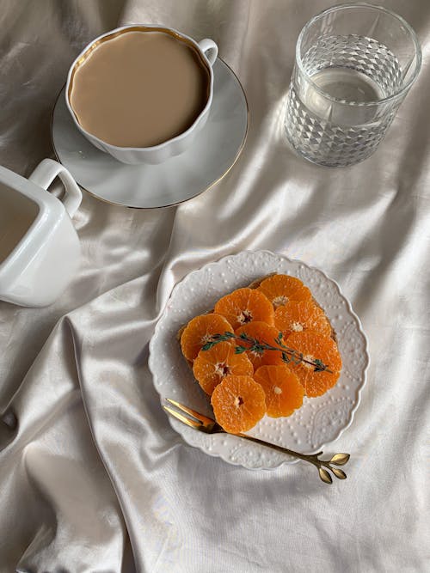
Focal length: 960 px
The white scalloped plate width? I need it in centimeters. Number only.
16.3
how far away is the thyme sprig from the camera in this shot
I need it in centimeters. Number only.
67.4
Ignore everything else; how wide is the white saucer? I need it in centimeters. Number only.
13.8
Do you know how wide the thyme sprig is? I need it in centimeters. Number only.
1.8
